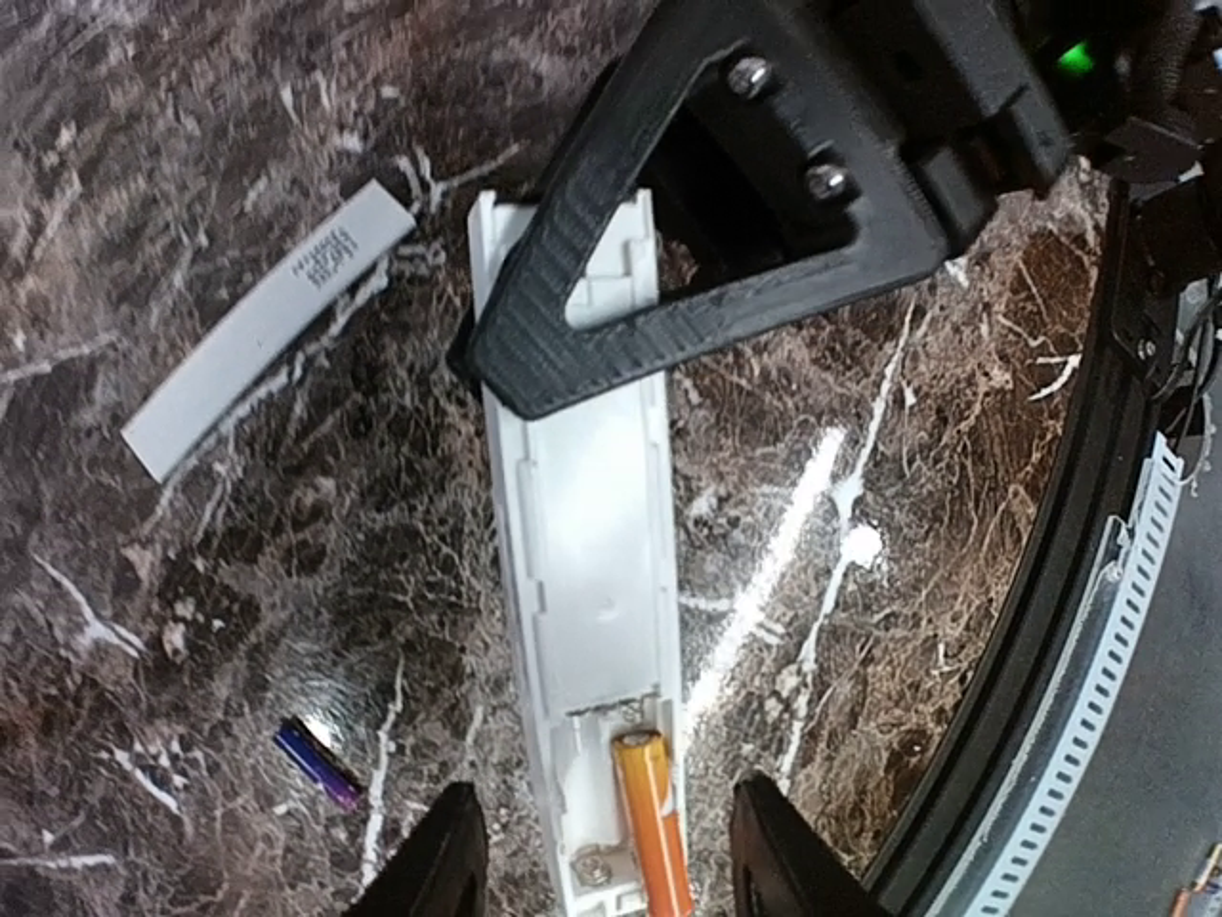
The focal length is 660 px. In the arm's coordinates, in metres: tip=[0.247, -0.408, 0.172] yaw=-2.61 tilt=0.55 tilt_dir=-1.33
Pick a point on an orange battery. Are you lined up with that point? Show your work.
Orange battery: pixel (642, 759)
Where the gripper would land: (587, 756)
Offset right in the image ~ 0.011 m
Offset up in the image ~ -0.001 m
Image right, in the arm's axes = (cos(yaw), sin(yaw)) = (cos(-2.61), sin(-2.61)) = (-0.862, -0.507)
Image up, in the arm's axes = (-sin(yaw), cos(yaw)) = (0.507, -0.862)
Move = offset right * image right + offset up * image up = 0.011 * (-0.862, -0.507) + (-0.001) * (0.507, -0.862) = (-0.010, -0.005) m
New position = tip + move = (0.247, -0.408) + (-0.010, -0.005) = (0.237, -0.413) m
Distance to move = sqrt((-0.010)**2 + (-0.005)**2) = 0.011 m
Lined up (within 0.02 m)? 0.011 < 0.02, so yes
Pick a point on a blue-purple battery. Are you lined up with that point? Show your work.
Blue-purple battery: pixel (312, 755)
Where the gripper would land: (587, 756)
Offset right in the image ~ -0.090 m
Offset up in the image ~ -0.045 m
Image right, in the arm's axes = (cos(yaw), sin(yaw)) = (cos(-2.61), sin(-2.61)) = (-0.862, -0.507)
Image up, in the arm's axes = (-sin(yaw), cos(yaw)) = (0.507, -0.862)
Move = offset right * image right + offset up * image up = -0.090 * (-0.862, -0.507) + (-0.045) * (0.507, -0.862) = (0.055, 0.084) m
New position = tip + move = (0.247, -0.408) + (0.055, 0.084) = (0.302, -0.324) m
Distance to move = sqrt(0.055**2 + 0.084**2) = 0.100 m
Lined up (within 0.02 m)? 0.100 >= 0.02, so no
